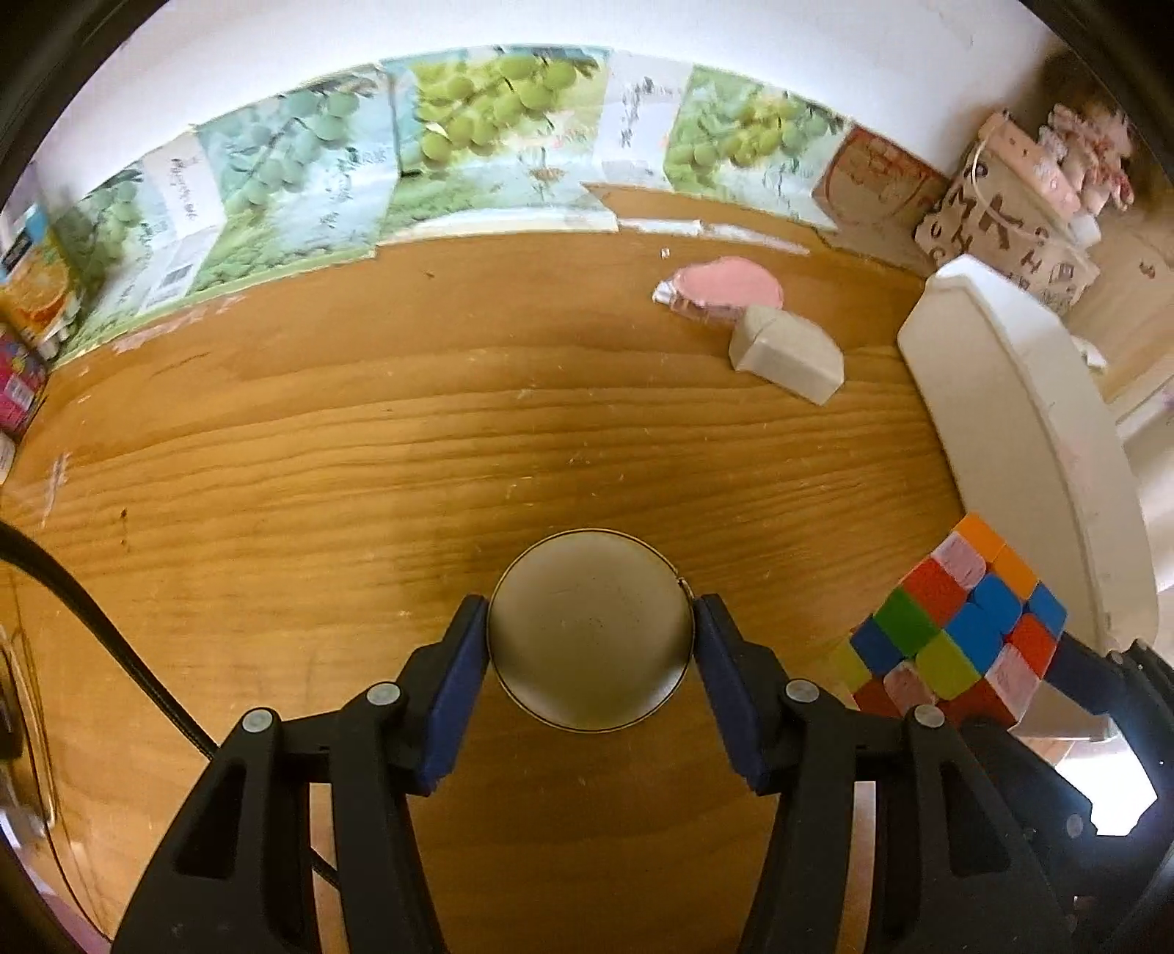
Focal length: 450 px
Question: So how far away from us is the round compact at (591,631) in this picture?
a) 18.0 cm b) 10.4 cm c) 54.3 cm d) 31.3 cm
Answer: b)

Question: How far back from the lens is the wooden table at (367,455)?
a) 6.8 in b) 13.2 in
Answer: a)

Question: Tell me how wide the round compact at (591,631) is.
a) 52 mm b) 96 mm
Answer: a)

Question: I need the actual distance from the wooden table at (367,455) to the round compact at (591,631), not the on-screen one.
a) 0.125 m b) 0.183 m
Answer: a)

